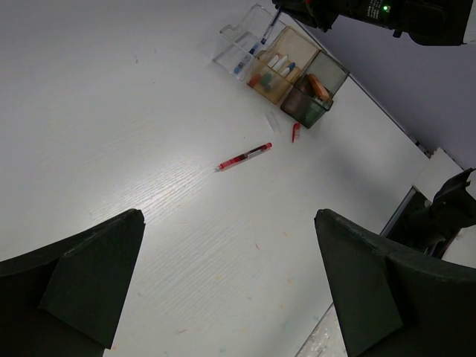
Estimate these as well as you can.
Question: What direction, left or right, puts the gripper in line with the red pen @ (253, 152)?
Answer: right

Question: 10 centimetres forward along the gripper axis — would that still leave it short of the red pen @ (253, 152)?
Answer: yep

